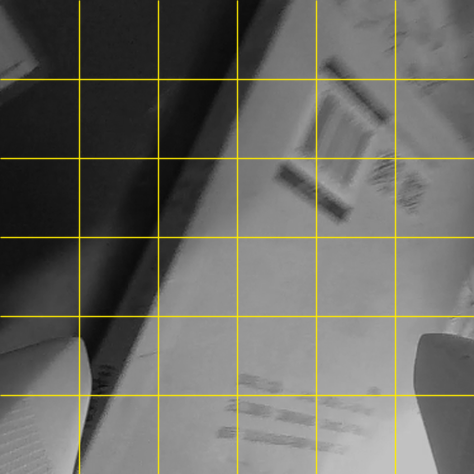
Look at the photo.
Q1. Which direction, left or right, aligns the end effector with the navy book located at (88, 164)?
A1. Left.

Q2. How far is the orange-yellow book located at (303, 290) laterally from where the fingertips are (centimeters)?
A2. Right: 1.6 centimetres.

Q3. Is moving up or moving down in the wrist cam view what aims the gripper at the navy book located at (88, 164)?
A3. Up.

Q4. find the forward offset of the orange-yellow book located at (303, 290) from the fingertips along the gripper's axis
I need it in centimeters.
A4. 4.7 centimetres.

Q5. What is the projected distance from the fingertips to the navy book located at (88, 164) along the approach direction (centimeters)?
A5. 3.4 centimetres.

